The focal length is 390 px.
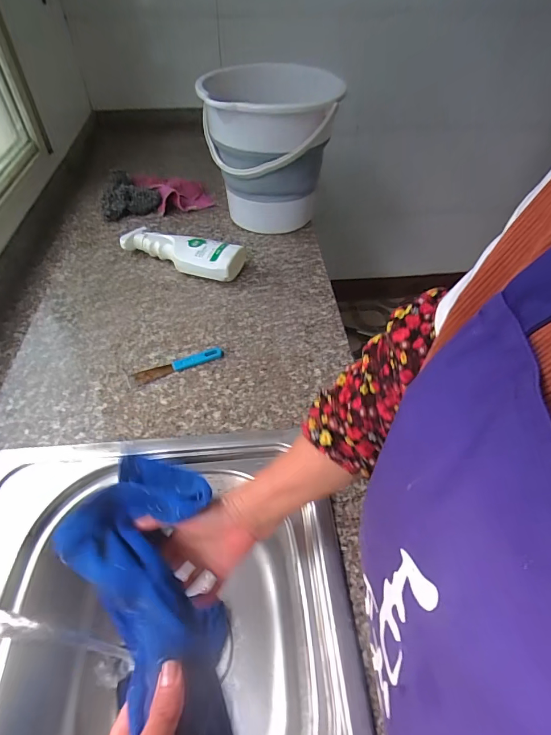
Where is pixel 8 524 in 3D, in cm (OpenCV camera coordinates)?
(-28.6, 16.8, 42.2)

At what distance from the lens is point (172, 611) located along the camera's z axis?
32.7 cm

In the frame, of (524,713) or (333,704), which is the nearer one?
(524,713)

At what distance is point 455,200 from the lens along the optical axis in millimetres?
1376

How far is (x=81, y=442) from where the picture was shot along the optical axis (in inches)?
18.88

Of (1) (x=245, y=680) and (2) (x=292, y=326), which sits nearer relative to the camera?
(1) (x=245, y=680)

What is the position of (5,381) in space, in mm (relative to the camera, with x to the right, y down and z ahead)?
(-365, 19, 533)

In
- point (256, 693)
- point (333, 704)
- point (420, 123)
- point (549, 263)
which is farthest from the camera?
point (420, 123)

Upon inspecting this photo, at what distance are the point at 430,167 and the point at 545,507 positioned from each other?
132.5 centimetres

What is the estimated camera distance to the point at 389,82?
872 millimetres

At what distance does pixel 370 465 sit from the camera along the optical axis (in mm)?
337

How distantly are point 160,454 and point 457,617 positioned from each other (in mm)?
378

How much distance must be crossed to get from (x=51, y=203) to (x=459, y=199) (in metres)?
1.272

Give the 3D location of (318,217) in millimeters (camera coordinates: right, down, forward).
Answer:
(143, -500, 1314)

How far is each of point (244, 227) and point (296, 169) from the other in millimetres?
171

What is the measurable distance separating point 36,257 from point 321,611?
0.701 metres

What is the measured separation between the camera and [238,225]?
0.777 meters

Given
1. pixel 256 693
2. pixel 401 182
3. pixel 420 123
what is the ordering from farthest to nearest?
pixel 401 182
pixel 420 123
pixel 256 693

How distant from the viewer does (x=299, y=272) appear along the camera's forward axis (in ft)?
2.315

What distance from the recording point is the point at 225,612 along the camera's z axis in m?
0.503

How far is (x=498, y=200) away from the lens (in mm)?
1438

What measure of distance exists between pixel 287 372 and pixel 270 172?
0.335 metres
